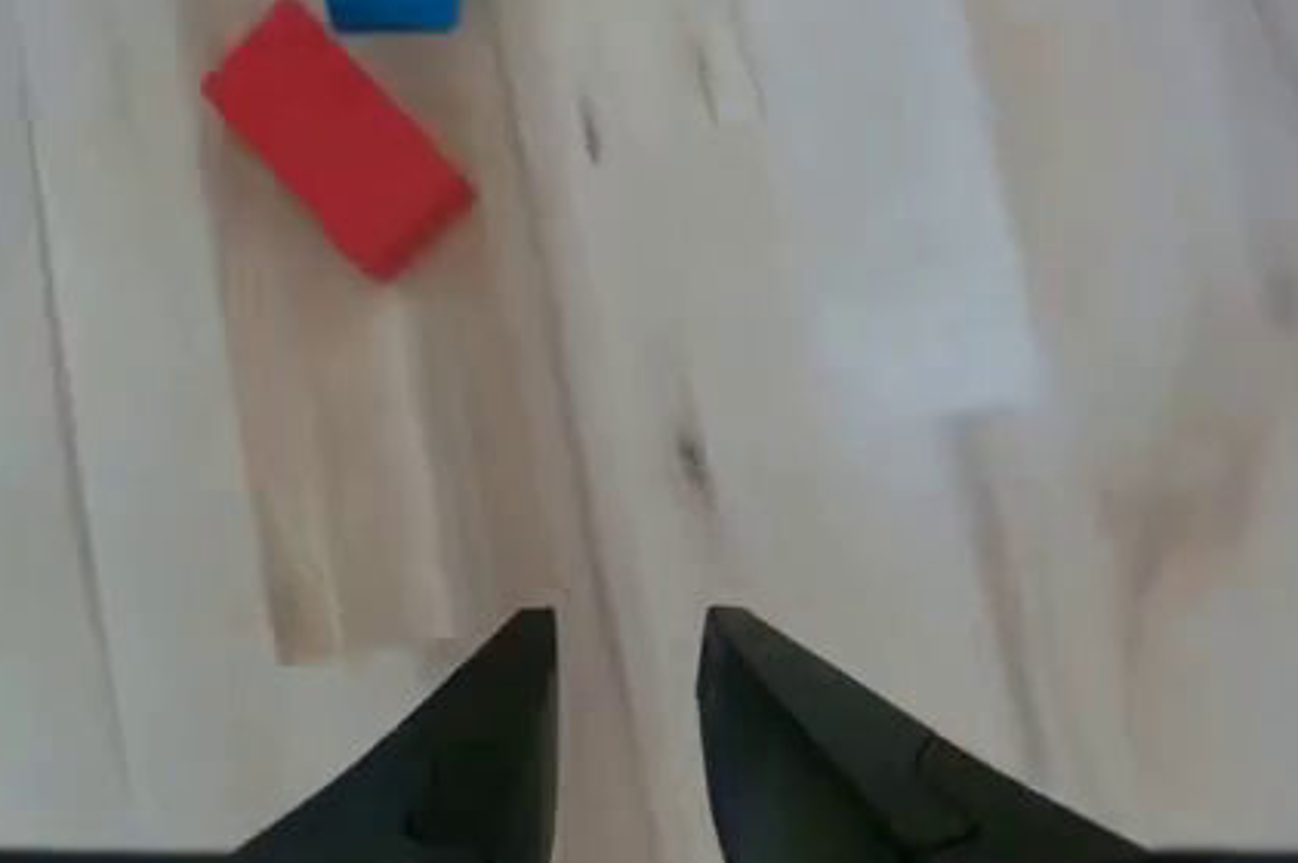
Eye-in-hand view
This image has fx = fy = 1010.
The red block is roughly 1.1 inches across.
From one end to the other, the red block is roughly 2.5 inches.
The range from the camera to the red block is 8.7 inches.
